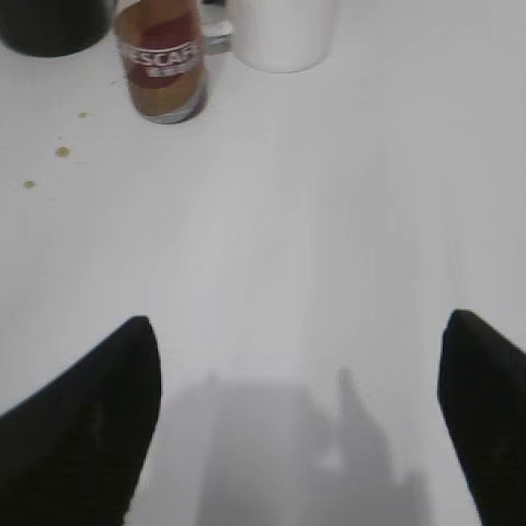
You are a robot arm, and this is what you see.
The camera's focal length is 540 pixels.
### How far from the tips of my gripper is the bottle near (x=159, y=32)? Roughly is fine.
28 centimetres

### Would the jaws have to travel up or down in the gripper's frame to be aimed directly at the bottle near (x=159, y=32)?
Up

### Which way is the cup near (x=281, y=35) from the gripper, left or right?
Left

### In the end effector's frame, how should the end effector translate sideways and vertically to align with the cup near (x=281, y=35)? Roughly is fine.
Left 1 centimetre, up 5 centimetres

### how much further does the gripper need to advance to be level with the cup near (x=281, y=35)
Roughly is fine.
32 centimetres

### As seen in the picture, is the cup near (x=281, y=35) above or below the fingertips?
Above

